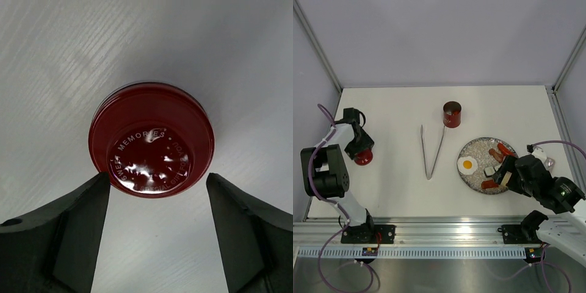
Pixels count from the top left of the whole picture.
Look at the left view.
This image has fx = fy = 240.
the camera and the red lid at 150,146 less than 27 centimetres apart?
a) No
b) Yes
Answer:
b
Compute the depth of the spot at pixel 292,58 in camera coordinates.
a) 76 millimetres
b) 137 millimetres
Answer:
b
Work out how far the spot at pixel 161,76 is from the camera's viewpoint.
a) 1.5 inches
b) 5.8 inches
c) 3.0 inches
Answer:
b
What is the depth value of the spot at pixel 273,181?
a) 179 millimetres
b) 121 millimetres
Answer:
a
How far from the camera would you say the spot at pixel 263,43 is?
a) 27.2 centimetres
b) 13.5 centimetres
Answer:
b
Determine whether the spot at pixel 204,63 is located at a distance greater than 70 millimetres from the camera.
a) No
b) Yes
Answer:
b
